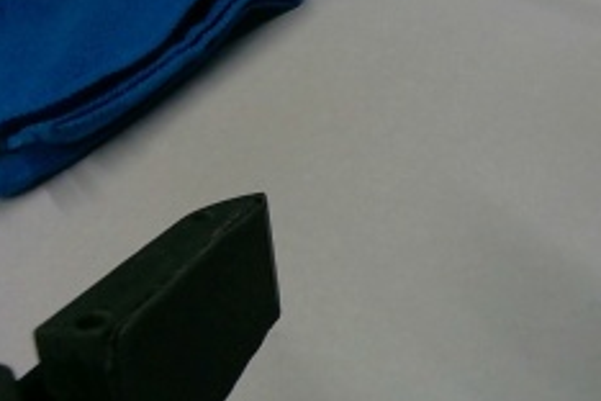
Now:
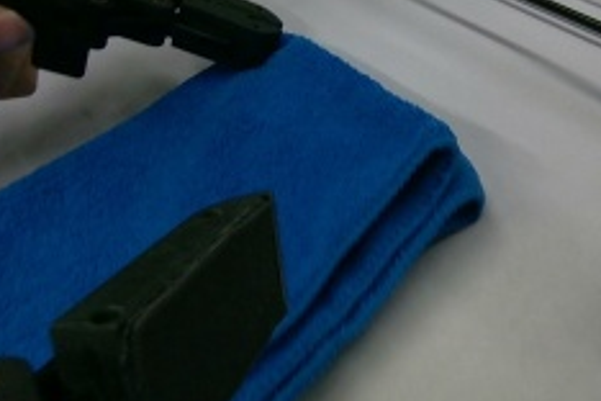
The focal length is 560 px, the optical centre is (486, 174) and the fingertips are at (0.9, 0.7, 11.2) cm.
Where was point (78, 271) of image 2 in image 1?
[11, 51]
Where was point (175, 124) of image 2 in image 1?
out of view
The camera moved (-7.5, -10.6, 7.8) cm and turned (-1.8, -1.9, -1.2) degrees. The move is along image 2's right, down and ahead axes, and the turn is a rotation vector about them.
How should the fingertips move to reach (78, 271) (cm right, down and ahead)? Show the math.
Same point in image 1: (11, 51)
Lens distortion: small
With the camera's turn undone = (11, 51) rotated by (1.8, 1.9, 1.2) degrees = (41, 26)
Parallax in y = 26 - 271 = -245 px
Pixels from centre = 26 - 174 = -148 px
Depth = (focal length * move down - pixels from centre * move ahead) / parallax = (560 * (-10.6) - (-148) * 7.8) / (-245) = (-5936 - (-1154.4)) / (-245) = -4781.6 / (-245) = 19.5 cm
Right of the camera ≈ -14.4 cm
Down from the camera ≈ 3.4 cm
From the fingertips = (right, down, depth) - fingertips = (-14.4, 3.4, 19.5) - (0.9, 0.7, 11.2) = (-15.3, 2.7, 8.3) cm
Between the fingers? no
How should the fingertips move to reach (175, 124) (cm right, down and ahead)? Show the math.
Same point in image 1: out of view, so can't triangulate
Depth by eye ≈ 23.0 cm
Right of the camera = (x - centre x) * depth / focal length = (175 - 486) * 23.0 / 560 = -12.8 cm
Down from the camera = (y - centre y) * depth / focal length = (124 - 174) * 23.0 / 560 = -2.1 cm
From the fingertips = (right, down, depth) - fingertips = (-12.8, -2.1, 23.0) - (0.9, 0.7, 11.2) = (-13.7, -2.8, 11.8) cm
Between the fingers? no
